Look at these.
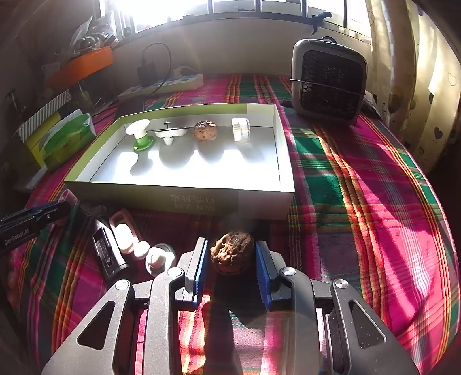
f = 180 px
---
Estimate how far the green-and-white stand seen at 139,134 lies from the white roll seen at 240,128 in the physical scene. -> My estimate is 13.2 cm.
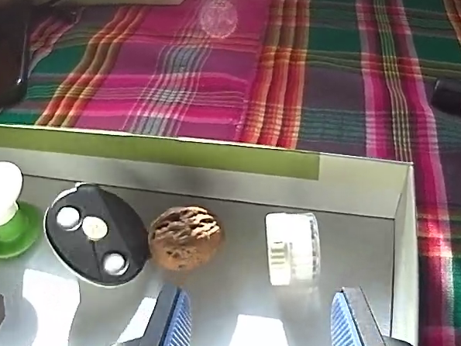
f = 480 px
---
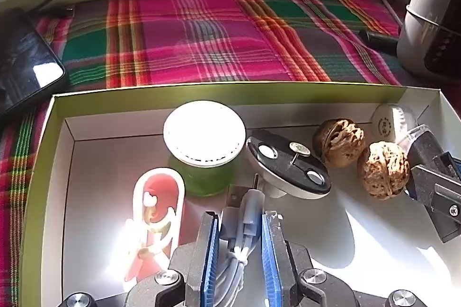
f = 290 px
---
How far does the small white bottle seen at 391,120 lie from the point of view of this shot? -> It's roughly 15.9 cm from the lens.
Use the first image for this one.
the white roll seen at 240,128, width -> roughly 2.0 cm
